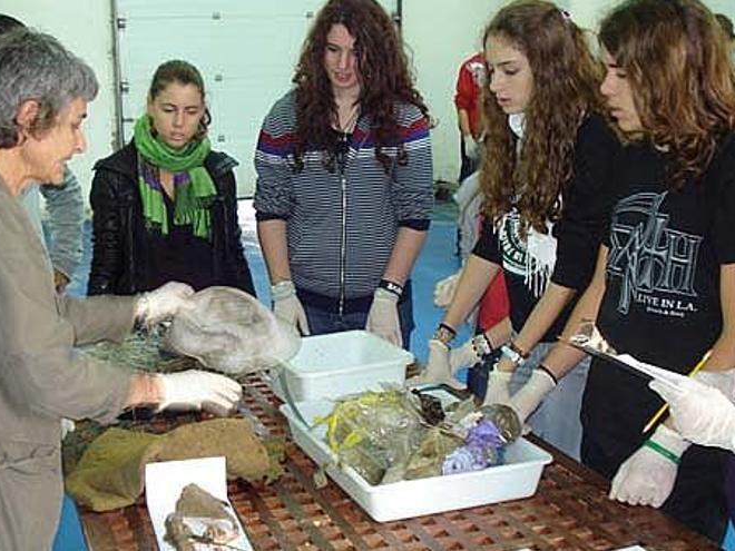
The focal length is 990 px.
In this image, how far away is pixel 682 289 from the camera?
5.07 ft

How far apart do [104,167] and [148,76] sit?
491 cm

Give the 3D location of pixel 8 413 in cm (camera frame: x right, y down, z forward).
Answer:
(-45, 17, 124)

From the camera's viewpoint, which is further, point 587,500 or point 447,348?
point 447,348

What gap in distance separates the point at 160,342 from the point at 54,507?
2.03ft

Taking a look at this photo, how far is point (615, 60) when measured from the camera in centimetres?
156

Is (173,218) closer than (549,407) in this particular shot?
No

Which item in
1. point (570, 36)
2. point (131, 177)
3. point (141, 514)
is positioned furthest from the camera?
point (131, 177)

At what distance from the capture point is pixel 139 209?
242cm

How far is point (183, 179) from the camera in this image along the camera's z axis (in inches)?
96.9

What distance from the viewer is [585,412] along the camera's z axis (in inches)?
69.4

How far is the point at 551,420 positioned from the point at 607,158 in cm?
52

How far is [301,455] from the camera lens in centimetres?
160

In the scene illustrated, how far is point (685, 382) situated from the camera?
48.5 inches

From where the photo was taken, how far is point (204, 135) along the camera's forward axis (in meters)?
2.51

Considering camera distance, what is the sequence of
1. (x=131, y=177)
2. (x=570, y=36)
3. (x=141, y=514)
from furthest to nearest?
(x=131, y=177) → (x=570, y=36) → (x=141, y=514)

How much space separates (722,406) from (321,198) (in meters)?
1.33

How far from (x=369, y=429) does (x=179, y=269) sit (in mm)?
1103

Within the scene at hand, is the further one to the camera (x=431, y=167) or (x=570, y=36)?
(x=431, y=167)

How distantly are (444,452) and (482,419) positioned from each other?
106mm

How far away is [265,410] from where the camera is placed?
1825 mm

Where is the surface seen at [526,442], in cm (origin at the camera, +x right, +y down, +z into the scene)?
(24, 25, 150)

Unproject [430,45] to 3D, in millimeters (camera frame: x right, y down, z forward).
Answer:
(490, -1797, 7762)
